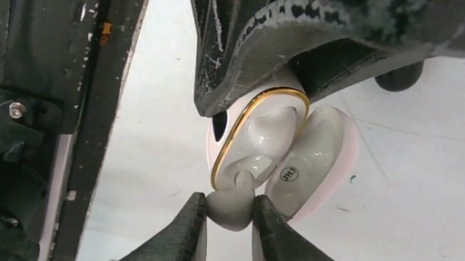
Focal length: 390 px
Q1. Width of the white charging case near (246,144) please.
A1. 2.5 centimeters

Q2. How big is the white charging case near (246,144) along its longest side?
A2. 4.2 centimeters

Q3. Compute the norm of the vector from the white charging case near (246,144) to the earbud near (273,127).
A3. 1.1 centimeters

